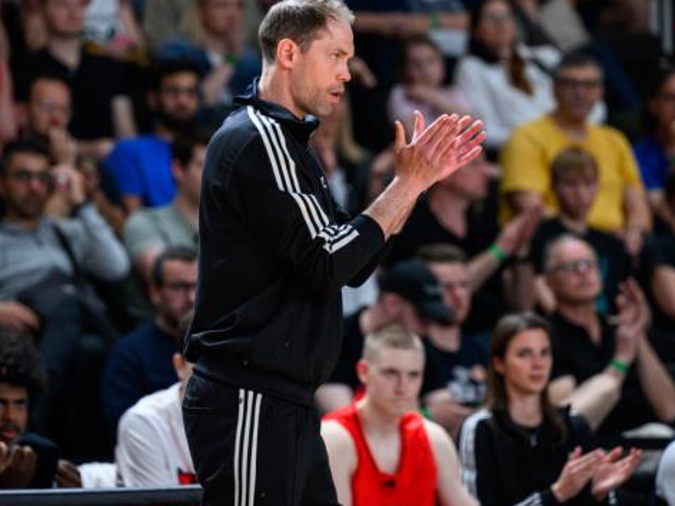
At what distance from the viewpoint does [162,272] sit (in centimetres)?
1447

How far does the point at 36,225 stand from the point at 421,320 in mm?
1865

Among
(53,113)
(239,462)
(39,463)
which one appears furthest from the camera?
(53,113)

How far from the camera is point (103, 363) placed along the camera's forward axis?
48.2 ft

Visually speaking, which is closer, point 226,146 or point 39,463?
point 226,146

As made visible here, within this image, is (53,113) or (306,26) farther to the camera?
(53,113)

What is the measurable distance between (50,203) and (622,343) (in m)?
2.94

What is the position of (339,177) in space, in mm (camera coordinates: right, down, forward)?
(12, -405, 18109)

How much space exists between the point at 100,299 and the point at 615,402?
108 inches

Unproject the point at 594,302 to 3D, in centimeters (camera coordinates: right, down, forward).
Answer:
(128, 25, 1669)

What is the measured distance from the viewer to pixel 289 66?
778cm

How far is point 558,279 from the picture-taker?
16.1 meters

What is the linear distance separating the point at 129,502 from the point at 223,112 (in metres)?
9.49

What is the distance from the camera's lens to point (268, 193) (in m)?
7.57

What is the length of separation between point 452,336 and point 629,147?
17.0 feet

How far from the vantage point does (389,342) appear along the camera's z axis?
12.4m

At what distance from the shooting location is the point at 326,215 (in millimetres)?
7707

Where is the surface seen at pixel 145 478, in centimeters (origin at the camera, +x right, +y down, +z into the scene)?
(-67, 79, 1171)

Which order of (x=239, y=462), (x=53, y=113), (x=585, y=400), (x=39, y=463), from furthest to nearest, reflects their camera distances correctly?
(x=53, y=113)
(x=585, y=400)
(x=39, y=463)
(x=239, y=462)

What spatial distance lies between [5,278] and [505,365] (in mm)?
2772

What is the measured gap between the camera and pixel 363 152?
19.5 m

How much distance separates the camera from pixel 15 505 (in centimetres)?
864
